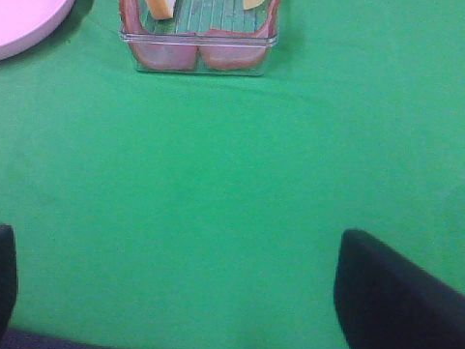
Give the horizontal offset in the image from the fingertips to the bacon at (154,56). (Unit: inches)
0.6 in left.
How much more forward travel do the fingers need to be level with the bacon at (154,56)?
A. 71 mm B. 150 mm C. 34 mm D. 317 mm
D
